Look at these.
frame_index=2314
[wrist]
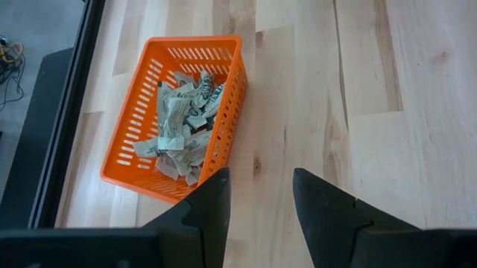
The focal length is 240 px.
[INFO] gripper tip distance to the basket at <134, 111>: 0.19 metres.
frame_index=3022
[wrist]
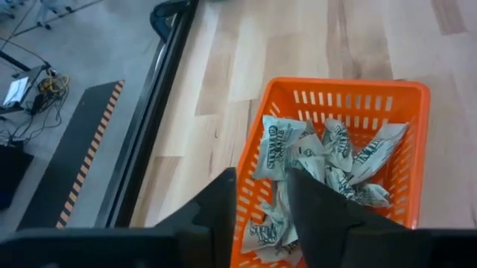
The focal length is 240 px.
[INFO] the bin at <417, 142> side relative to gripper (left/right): Right.
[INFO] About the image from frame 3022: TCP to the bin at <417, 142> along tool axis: 0.04 metres.
